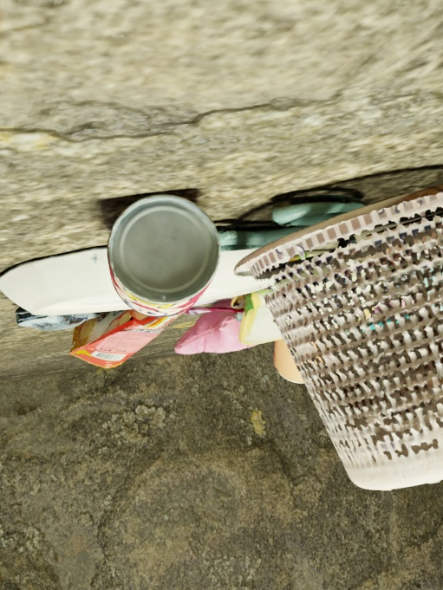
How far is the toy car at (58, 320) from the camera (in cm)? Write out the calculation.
Edge pixels: (15, 311), (97, 316)
True size parallel to the image plane ≈ 8.8 cm
Size in the image = √((97 - 15)² + (316 - 311)²) = 82 px
Focal length ≈ 800 px
Distance from the camera = focal length · true size / size in the image = 800 · 8.8 / 82 = 85.9 cm
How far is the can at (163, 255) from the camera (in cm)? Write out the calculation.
Edge pixels: (163, 194), (163, 316)
True size parallel to the image plane ≈ 7.7 cm
Size in the image = 316 - 194 = 122 px
Distance from the camera = focal length · true size / size in the image = 800 · 7.7 / 122 = 50.5 cm
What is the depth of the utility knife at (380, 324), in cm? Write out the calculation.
Edge pixels: (345, 318), (416, 324)
True size parallel to the image plane ≈ 9.3 cm
Size in the image = √((416 - 345)² + (324 - 318)²) = 71 px
Distance from the camera = focal length · true size / size in the image = 800 · 9.3 / 71 = 104.8 cm
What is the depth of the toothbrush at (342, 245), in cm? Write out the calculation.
Edge pixels: (355, 236), (348, 300)
True size parallel to the image plane ≈ 6.7 cm
Size in the image = √((355 - 348)² + (300 - 236)²) = 64 px
Distance from the camera = focal length · true size / size in the image = 800 · 6.7 / 64 = 83.8 cm
